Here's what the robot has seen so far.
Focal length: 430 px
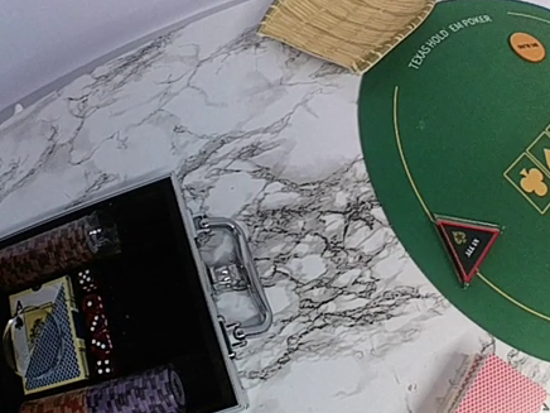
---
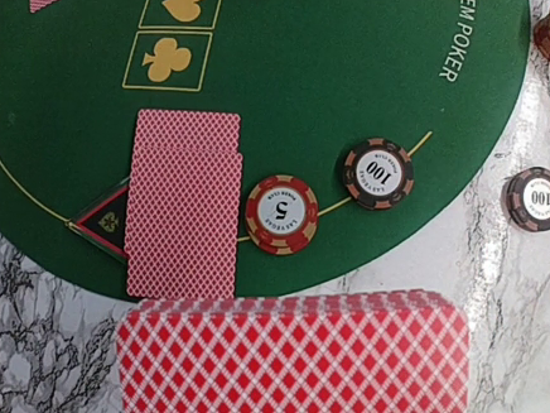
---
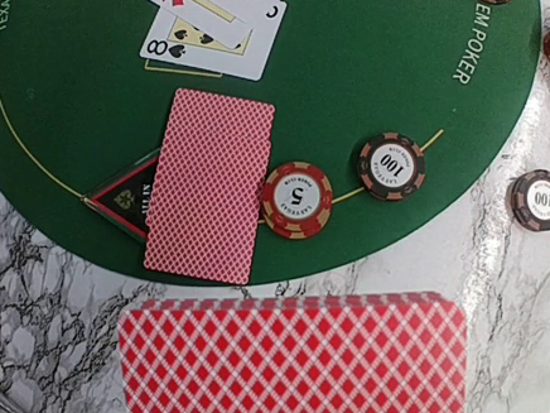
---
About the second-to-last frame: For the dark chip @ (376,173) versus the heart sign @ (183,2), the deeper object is the heart sign.
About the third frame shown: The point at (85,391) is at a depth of 251 millimetres.
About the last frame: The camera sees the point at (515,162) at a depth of 247 millimetres.
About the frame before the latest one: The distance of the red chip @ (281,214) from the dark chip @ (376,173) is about 58 millimetres.
